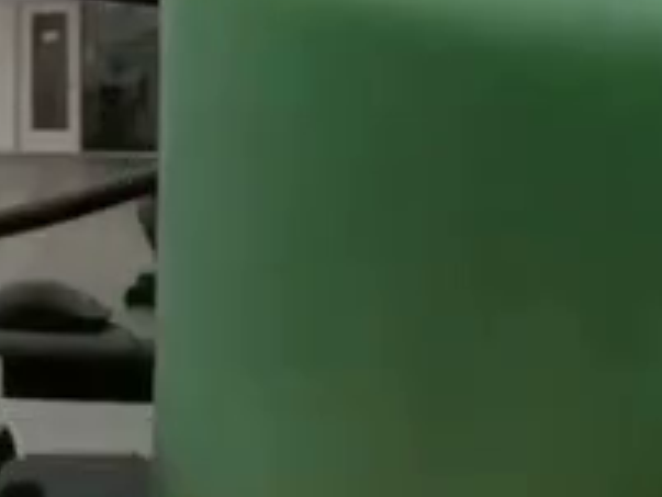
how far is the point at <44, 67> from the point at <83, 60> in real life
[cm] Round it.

Roughly 19 centimetres

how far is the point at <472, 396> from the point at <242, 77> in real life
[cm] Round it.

Roughly 3 centimetres

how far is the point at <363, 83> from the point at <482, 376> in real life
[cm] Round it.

Roughly 2 centimetres

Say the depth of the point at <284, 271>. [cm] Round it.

Roughly 7 centimetres

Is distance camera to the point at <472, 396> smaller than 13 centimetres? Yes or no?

Yes

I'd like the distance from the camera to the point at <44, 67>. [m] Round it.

Roughly 4.73 metres

